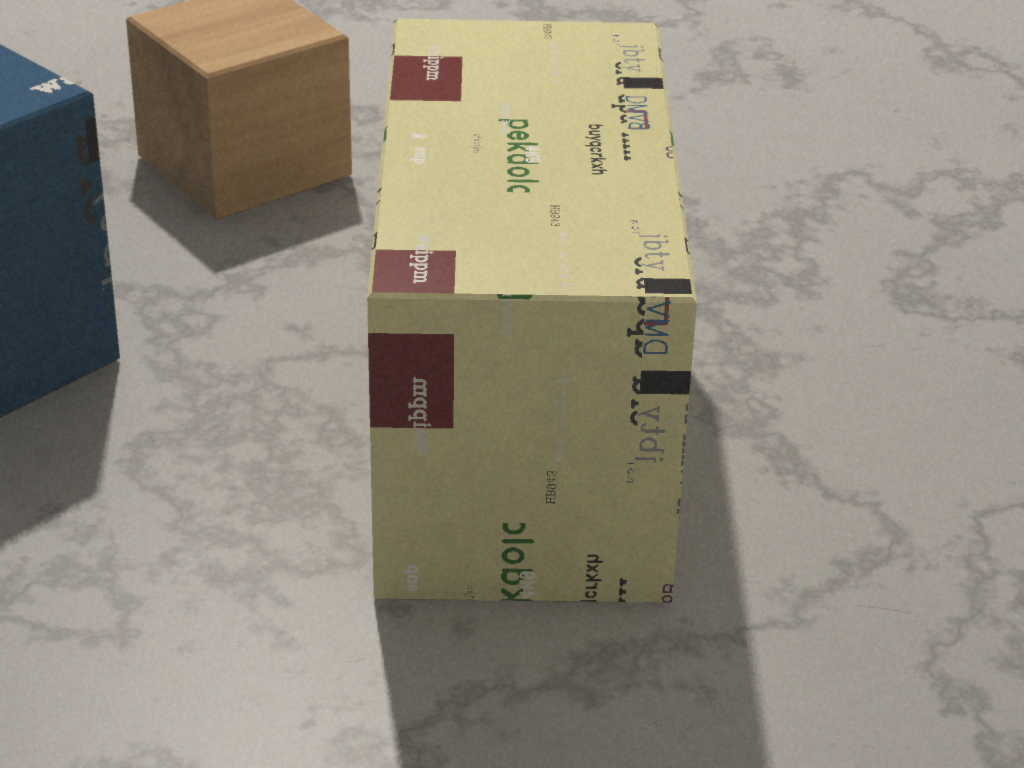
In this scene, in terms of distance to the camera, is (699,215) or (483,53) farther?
(699,215)

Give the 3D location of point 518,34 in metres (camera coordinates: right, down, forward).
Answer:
(0.001, -0.079, 0.477)

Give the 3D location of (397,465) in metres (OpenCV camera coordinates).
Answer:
(-0.022, 0.016, 0.408)

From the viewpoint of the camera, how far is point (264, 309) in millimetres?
516

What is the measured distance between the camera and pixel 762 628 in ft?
1.388

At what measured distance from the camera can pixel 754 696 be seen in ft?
1.335

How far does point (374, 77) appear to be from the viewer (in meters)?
0.620

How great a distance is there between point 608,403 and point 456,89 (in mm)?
91

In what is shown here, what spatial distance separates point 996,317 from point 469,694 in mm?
187

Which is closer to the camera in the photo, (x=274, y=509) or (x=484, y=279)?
(x=484, y=279)

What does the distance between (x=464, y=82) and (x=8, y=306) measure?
111mm

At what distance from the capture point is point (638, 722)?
1.313 ft

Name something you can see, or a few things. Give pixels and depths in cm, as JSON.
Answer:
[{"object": "box", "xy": [528, 316], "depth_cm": 38.9}]

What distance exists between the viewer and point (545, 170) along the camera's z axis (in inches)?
16.74

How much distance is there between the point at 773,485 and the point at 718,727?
78mm

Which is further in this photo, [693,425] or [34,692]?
[693,425]

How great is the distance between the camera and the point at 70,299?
47.6 cm

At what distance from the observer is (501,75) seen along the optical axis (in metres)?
0.460
